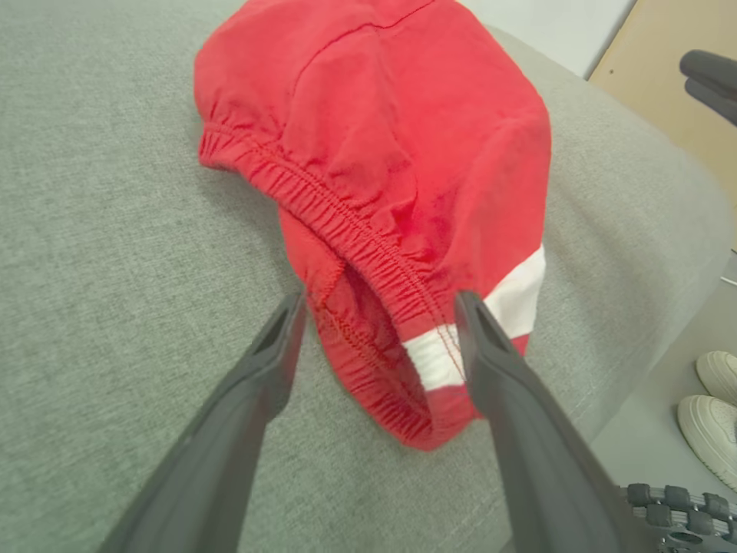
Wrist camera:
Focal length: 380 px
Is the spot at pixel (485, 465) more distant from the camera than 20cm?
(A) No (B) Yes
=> (A)
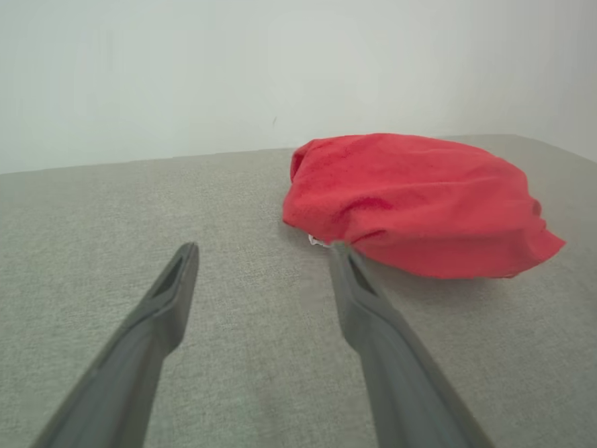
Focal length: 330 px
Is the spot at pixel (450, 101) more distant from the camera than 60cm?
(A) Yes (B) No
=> (A)
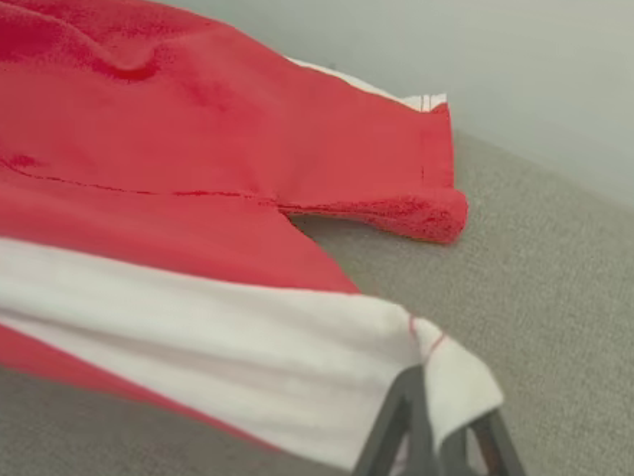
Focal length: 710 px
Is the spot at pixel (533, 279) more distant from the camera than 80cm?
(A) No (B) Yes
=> (A)
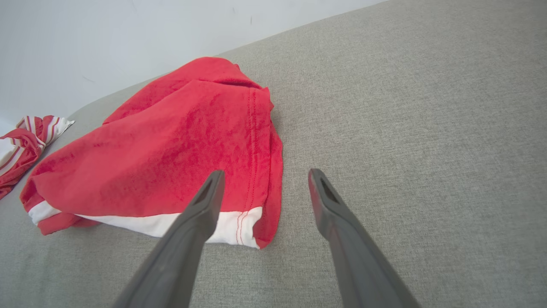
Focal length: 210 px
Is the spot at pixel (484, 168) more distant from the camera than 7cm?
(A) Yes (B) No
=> (A)
